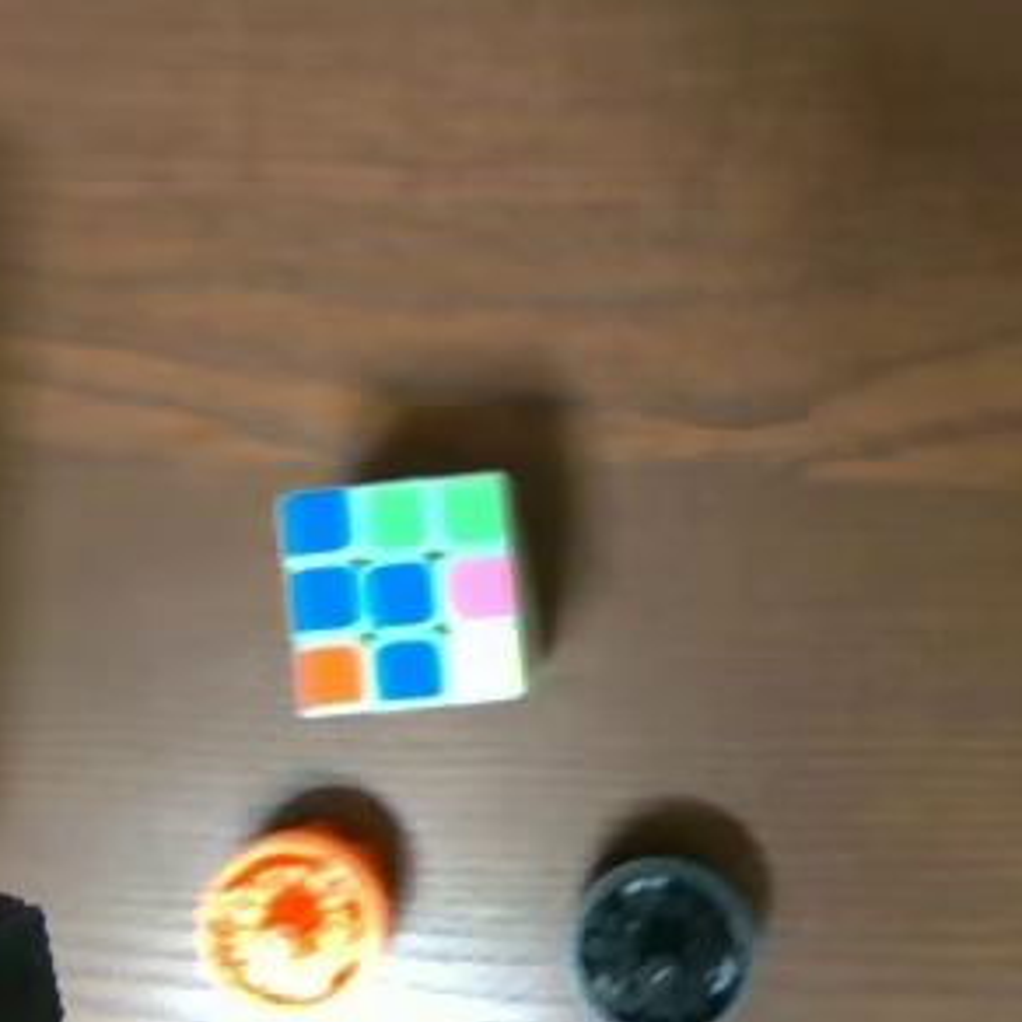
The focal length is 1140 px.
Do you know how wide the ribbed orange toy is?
51 millimeters
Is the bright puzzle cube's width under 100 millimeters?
yep
